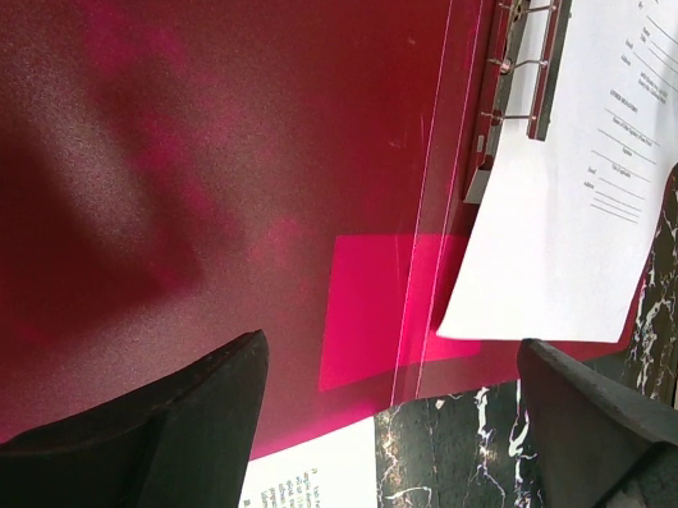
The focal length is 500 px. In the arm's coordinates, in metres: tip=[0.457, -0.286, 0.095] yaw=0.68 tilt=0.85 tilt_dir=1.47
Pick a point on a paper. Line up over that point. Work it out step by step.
Paper: at (660, 45)
Going straight down, the gripper lands at: (282, 286)
Gap right in the picture: about 0.269 m
Gap up in the picture: about 0.118 m
Picture right, in the arm's axes = (cos(yaw), sin(yaw)) = (cos(0.68), sin(0.68)) = (0.778, 0.629)
Picture up, in the arm's axes = (-sin(yaw), cos(yaw)) = (-0.629, 0.778)
Move = gap right * picture right + gap up * picture up = 0.269 * (0.778, 0.629) + 0.118 * (-0.629, 0.778) = (0.135, 0.261) m
Goal = tip + move = (0.457, -0.286) + (0.135, 0.261) = (0.592, -0.025) m
Distance to move = sqrt(0.135^2 + 0.261^2) = 0.294 m
Lined up to begin with (within 0.02 m)? 0.294 >= 0.02, so no
